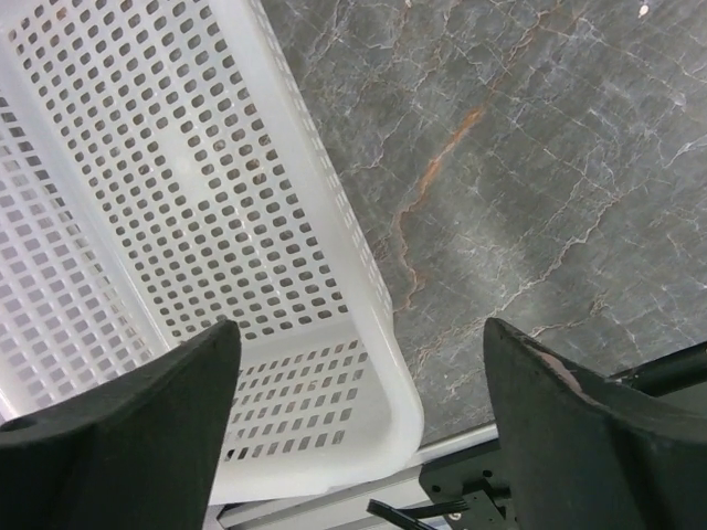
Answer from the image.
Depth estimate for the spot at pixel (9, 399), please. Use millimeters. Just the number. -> 293
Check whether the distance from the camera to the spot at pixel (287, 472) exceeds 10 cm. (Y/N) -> Y.
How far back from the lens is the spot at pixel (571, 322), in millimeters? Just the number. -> 264
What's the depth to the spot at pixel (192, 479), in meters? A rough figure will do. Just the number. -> 0.11
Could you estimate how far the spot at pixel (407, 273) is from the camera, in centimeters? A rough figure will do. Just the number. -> 29
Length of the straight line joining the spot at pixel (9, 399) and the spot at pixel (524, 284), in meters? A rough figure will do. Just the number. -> 0.31
